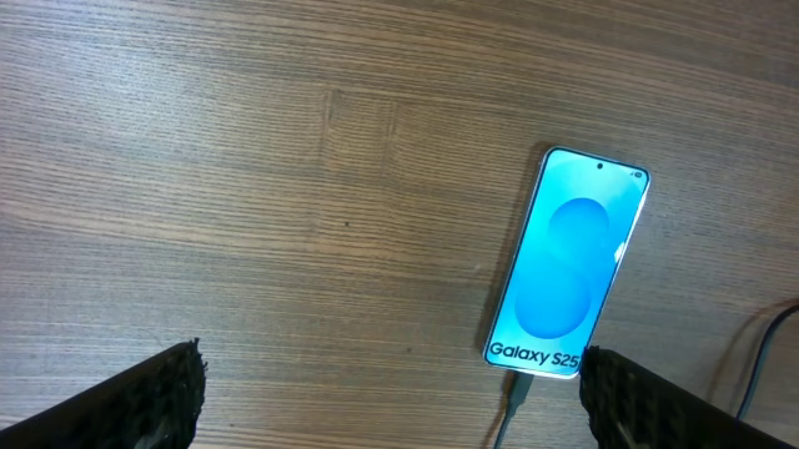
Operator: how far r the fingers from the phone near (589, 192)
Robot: about 0.196m
